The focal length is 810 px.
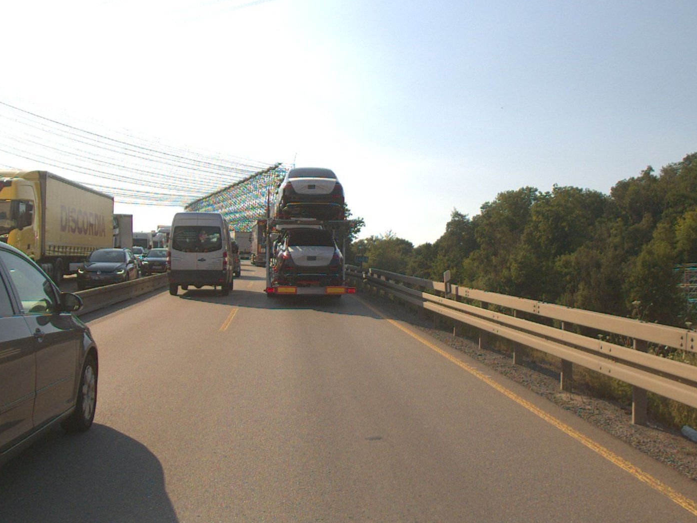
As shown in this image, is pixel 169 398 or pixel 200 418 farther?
pixel 169 398

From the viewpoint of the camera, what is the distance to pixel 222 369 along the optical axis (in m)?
10.4

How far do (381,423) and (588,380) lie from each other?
15.3 ft

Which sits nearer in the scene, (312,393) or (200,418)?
(200,418)

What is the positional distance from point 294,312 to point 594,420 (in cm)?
1308

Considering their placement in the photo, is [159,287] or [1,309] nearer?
[1,309]

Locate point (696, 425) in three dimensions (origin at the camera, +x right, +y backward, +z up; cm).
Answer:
(322, -760, -145)

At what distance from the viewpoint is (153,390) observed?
28.7 feet

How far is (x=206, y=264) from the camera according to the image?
2545 centimetres

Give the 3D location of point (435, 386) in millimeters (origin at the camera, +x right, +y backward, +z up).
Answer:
(996, -9343, -1371)

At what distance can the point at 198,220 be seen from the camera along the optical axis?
1005 inches

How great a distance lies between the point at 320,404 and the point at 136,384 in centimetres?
229

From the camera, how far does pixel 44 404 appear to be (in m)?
5.54

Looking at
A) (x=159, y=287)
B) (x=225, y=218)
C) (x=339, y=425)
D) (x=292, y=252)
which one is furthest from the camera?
(x=159, y=287)

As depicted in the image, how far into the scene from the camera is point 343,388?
9114mm

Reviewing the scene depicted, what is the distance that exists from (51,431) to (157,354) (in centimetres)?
620

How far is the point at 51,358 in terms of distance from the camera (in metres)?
5.55

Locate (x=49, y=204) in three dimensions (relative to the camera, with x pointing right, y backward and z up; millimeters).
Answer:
(-10841, -28900, 1968)

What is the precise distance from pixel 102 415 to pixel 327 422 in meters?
2.09

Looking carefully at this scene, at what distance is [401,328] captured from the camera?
1651cm

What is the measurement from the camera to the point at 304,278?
26077mm

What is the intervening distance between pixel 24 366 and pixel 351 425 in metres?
3.15

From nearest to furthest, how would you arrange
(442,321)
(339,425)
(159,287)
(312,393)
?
(339,425) → (312,393) → (442,321) → (159,287)
